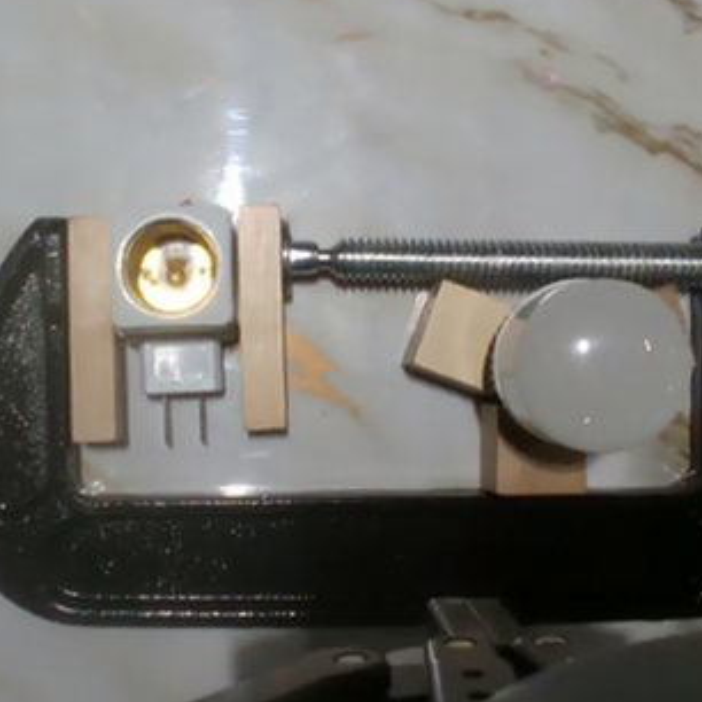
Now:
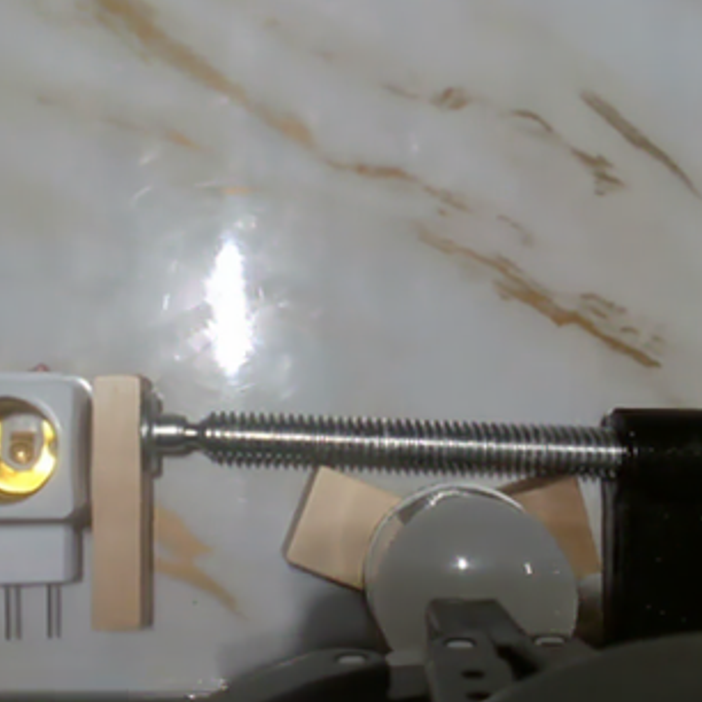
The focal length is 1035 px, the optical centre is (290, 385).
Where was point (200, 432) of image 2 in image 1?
[333, 256]
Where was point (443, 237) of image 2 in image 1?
[545, 76]
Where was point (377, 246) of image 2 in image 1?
[484, 86]
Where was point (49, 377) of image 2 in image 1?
[199, 206]
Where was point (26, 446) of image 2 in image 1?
[179, 270]
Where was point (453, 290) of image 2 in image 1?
[554, 125]
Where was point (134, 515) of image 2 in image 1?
[277, 329]
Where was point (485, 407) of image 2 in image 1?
[584, 232]
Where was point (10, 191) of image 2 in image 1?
[148, 44]
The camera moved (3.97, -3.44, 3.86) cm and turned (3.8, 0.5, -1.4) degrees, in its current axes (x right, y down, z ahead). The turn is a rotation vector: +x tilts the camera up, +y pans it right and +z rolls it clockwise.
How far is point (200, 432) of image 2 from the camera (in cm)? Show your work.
Match in image 1: (333, 256)
Lens distortion: small
Corrected for the turn = (333, 256) rotated by (-3.8, -0.5, 1.4) degrees = (326, 326)
Parallax in x = 326 - 200 = 126 px
Pixels from centre = 326 - 290 = 36 px
Depth = (focal length · move right - pixels from centre · move ahead) / parallax = (1035 · 3.97 - 36 · 3.86) / 126 = (4108.95 - 138.96) / 126 = 3969.99 / 126 = 31.5 cm
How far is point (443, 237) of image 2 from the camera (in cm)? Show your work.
Match in image 1: (545, 76)
Lens distortion: small
Corrected for the turn = (545, 76) rotated by (-3.8, -0.5, 1.4) degrees = (538, 156)
Parallax in x = 538 - 443 = 95 px
Pixels from centre = 538 - 290 = 248 px
Depth = (focal length · move right - pixels from centre · move ahead) / parallax = (1035 · 3.97 - 248 · 3.86) / 95 = (4108.95 - 957.28) / 95 = 3151.67 / 95 = 33.2 cm
